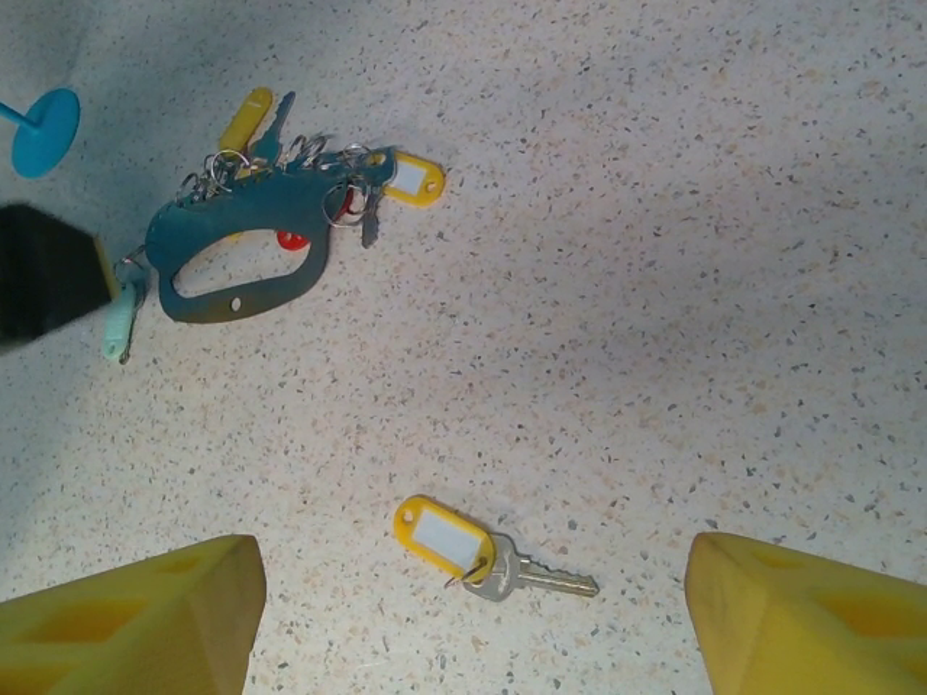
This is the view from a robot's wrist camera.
Determine if the end effector, advanced 7 cm along its pointing direction, would still be short of the yellow tag at <485, 553>. Answer: Yes
sideways move needed to align with the yellow tag at <485, 553>? Answer: 0.6 cm to the right
